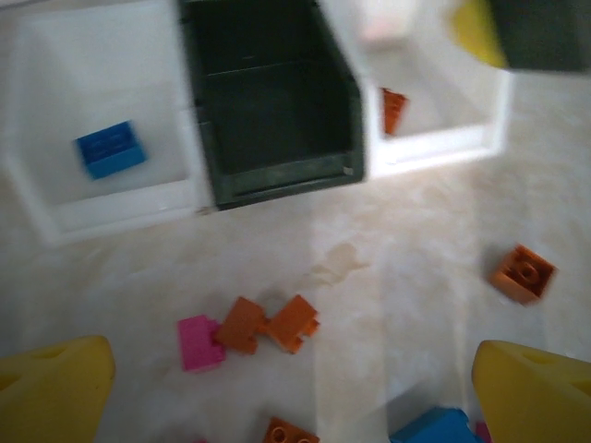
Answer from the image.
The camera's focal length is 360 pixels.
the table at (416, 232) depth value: 30 centimeters
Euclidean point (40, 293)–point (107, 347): 22 centimeters
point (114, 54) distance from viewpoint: 32 centimeters
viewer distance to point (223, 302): 27 centimeters
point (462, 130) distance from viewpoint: 29 centimeters
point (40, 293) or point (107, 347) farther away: point (40, 293)
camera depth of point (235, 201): 27 centimeters
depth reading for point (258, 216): 30 centimeters
